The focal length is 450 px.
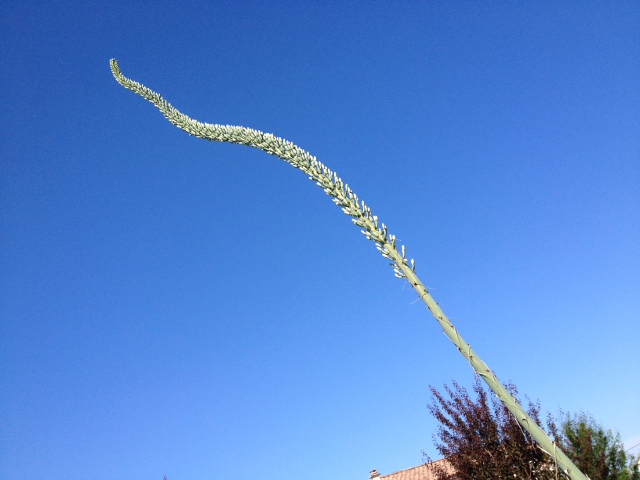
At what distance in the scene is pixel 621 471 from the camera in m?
22.5

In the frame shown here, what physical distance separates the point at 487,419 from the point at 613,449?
19.9 metres

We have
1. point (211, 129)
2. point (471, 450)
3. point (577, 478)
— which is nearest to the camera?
point (577, 478)

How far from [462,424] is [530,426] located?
621cm

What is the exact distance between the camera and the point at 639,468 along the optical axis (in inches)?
754

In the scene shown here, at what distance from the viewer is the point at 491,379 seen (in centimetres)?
429

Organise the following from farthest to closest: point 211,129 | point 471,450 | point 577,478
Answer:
point 471,450, point 211,129, point 577,478

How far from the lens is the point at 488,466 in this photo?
29.8ft

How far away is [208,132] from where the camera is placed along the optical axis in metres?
6.61

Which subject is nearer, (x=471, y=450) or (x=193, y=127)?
(x=193, y=127)

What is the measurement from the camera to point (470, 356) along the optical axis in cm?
447

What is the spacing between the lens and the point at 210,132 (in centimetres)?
659

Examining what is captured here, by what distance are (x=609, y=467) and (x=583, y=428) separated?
80.6 inches

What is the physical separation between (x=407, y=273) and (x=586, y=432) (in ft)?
73.5

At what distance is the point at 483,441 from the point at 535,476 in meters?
1.22

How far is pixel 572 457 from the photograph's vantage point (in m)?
18.6

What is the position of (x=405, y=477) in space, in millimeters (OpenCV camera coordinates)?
(4978, 13829, 25938)

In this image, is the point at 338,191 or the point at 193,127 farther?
the point at 193,127

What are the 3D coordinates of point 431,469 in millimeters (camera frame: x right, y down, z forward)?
(2669, 5494, 10664)

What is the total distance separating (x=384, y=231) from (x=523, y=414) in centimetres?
226

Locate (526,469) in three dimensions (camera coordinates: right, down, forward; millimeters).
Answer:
(3977, 4419, 8578)

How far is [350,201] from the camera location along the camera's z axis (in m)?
5.13
